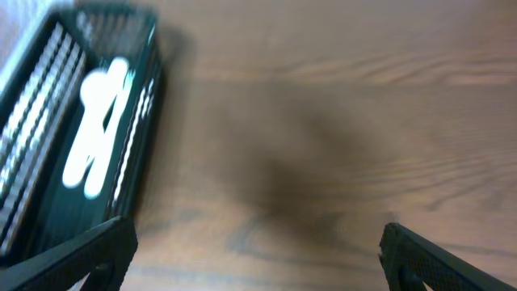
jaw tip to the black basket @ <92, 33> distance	35.9 cm
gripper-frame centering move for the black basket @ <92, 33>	21.0 cm left, then 6.2 cm up
